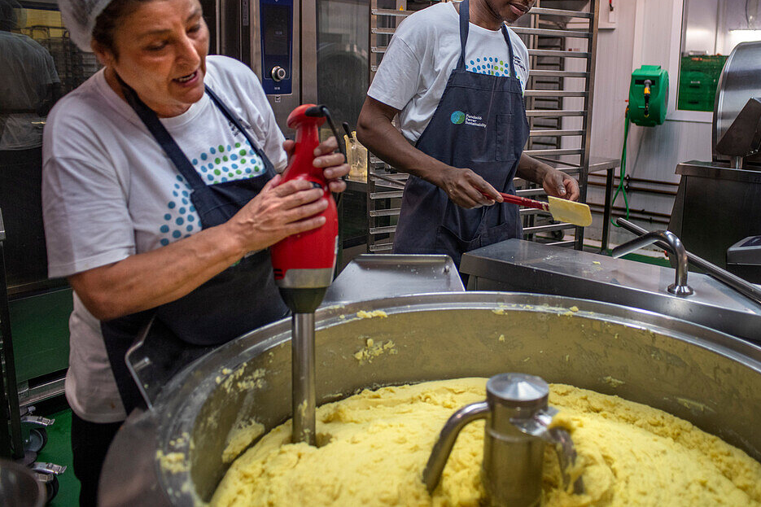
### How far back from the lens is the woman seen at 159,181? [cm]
It's 148 centimeters away.

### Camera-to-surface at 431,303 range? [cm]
165 centimeters, roughly.

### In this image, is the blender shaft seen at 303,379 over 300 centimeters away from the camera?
No.

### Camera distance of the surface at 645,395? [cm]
Looks like 159 centimeters.

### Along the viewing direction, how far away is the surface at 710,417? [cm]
Looks like 151 centimeters.

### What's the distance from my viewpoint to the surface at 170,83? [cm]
I'd estimate 145 centimeters.

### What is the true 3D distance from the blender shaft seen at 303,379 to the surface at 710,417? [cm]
It comes to 80 centimeters.

